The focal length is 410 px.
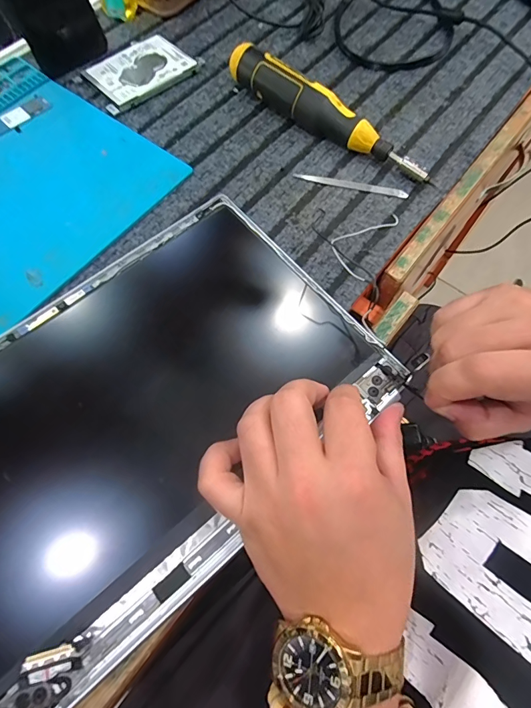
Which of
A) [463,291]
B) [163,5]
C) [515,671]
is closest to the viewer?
[515,671]

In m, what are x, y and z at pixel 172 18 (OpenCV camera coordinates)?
(-0.104, -0.375, 0.456)

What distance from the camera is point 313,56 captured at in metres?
0.438

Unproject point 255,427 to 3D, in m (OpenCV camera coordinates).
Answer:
(-0.005, 0.041, 0.225)

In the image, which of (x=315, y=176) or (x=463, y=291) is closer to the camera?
(x=315, y=176)

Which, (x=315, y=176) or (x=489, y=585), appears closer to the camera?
(x=489, y=585)

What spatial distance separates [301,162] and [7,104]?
0.953ft

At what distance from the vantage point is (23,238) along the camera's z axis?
0.336 metres

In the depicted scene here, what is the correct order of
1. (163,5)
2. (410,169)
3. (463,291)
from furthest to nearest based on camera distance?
(463,291) > (163,5) > (410,169)

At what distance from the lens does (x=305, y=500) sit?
0.658 ft

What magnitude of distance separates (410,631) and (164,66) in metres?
0.530

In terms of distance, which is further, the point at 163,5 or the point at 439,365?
the point at 163,5

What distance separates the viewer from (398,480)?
0.243m

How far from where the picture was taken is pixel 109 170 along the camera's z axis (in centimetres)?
36.7

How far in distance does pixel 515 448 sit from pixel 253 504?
0.724ft

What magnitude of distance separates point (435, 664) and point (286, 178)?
1.234ft

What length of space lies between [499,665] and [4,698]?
27.0cm

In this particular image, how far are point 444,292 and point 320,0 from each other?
3.086ft

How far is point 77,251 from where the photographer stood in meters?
0.336

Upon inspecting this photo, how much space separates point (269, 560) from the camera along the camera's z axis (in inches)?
8.72

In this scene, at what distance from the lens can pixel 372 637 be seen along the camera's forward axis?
0.206m

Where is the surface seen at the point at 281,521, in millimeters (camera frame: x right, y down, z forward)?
(8, 87, 211)

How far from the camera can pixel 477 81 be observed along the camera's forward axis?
0.426 metres
